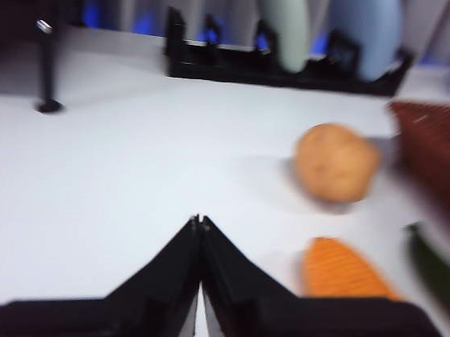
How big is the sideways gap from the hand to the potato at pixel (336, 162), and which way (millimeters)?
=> Right 115 mm
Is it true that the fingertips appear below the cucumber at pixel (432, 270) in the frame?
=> No
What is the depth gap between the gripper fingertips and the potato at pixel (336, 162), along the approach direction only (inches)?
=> 6.7 in
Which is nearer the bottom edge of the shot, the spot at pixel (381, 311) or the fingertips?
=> The spot at pixel (381, 311)
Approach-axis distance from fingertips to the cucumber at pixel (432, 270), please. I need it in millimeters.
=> 113 mm
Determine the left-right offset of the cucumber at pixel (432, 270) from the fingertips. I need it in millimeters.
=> Right 176 mm
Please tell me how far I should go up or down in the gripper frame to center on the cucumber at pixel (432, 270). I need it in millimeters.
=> Down 107 mm
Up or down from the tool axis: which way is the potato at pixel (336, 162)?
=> Down
